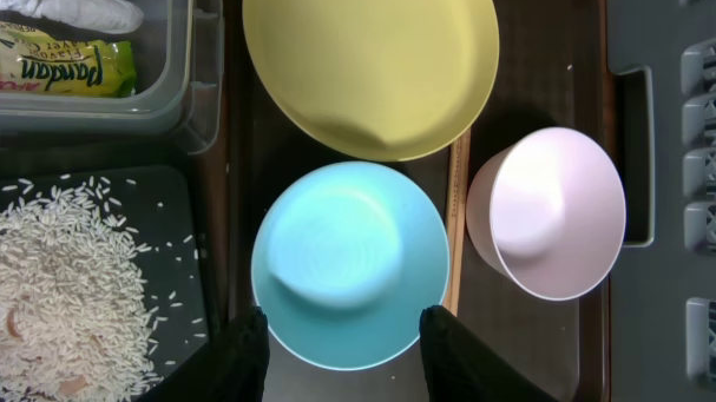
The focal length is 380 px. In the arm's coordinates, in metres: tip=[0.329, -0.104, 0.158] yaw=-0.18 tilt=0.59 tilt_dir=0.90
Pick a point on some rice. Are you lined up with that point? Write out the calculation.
Rice: pixel (57, 315)
Spot straight below the gripper: (267, 258)
Error right in the image ~ -0.113 m
Error up in the image ~ -0.030 m
Image right, in the arm's axes = (cos(yaw), sin(yaw)) = (cos(-0.18), sin(-0.18)) = (0.984, -0.179)
Image up, in the arm's axes = (-sin(yaw), cos(yaw)) = (0.179, 0.984)
Move = error right * image right + error up * image up = -0.113 * (0.984, -0.179) + (-0.030) * (0.179, 0.984) = (-0.117, -0.009) m
New position = tip + move = (0.329, -0.104) + (-0.117, -0.009) = (0.212, -0.113) m
Length of the move = sqrt((-0.117)**2 + (-0.009)**2) = 0.117 m
Lined up (within 0.02 m)? 0.117 >= 0.02, so no
